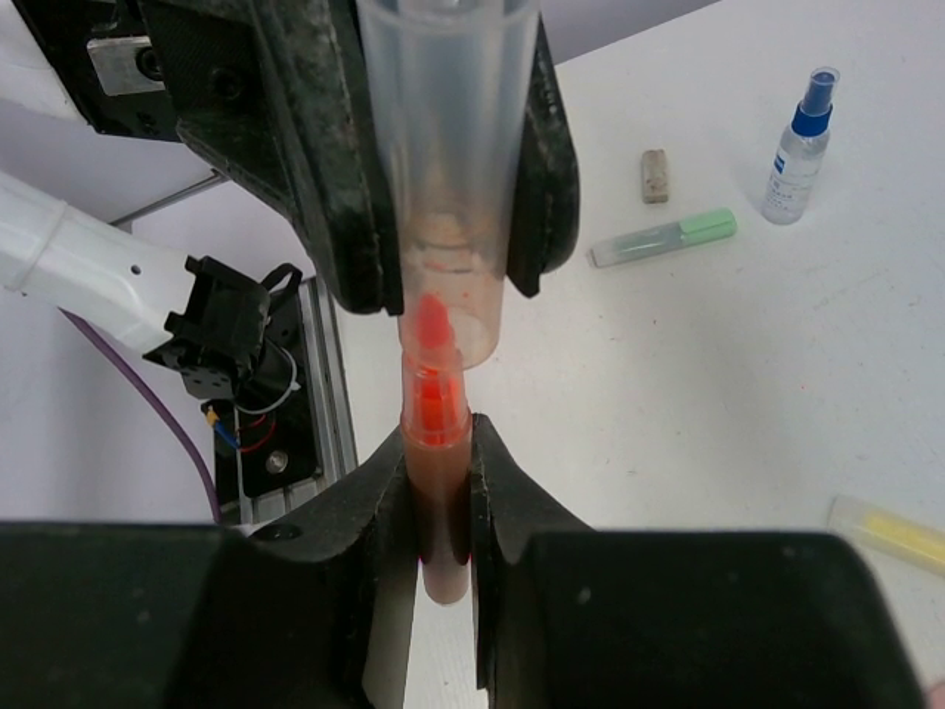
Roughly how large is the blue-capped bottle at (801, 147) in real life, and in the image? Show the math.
Actual size ≈ 12.4 cm
Edges: (778, 223), (827, 68)
Size in the image = √((827 - 778)² + (223 - 68)²) = 163 px
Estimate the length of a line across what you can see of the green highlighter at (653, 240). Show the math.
Actual size ≈ 11.9 cm
Edges: (591, 256), (734, 220)
Size in the image = √((734 - 591)² + (256 - 220)²) = 147 px
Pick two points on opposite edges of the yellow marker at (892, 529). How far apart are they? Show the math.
Actual size ≈ 2.4 cm
Edges: (884, 551), (898, 515)
Size in the image = √((898 - 884)² + (551 - 515)²) = 39 px
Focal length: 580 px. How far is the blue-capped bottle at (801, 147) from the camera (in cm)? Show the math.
Distance = focal length × actual size / size in the image = 580 × 12.4 / 163 = 44.1 cm
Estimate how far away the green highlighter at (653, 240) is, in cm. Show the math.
Distance = focal length × actual size / size in the image = 580 × 11.9 / 147 = 47.0 cm
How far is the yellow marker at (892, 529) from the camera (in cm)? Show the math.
Distance = focal length × actual size / size in the image = 580 × 2.4 / 39 = 35.7 cm
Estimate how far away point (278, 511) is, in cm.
47.1
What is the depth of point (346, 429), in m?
0.49
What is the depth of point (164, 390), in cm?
56.7
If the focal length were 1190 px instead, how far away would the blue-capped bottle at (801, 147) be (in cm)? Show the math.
Distance = focal length × actual size / size in the image = 1190 × 12.4 / 163 = 90.5 cm
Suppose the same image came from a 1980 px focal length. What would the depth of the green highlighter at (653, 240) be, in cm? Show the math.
Distance = focal length × actual size / size in the image = 1980 × 11.9 / 147 = 160.3 cm
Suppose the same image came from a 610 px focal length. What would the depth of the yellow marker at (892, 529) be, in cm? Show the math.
Distance = focal length × actual size / size in the image = 610 × 2.4 / 39 = 37.5 cm
